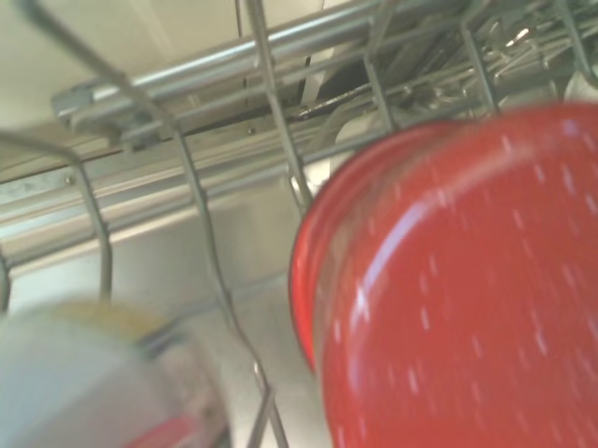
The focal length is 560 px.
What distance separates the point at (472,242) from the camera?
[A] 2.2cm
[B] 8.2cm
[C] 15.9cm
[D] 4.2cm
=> B
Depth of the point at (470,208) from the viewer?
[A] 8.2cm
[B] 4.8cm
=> A
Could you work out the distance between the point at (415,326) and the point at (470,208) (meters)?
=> 0.019m.
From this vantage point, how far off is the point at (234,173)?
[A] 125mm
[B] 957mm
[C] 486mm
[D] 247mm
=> C
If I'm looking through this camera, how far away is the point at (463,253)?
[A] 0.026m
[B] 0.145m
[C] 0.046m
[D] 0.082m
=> D
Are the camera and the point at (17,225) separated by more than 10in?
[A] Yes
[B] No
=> A
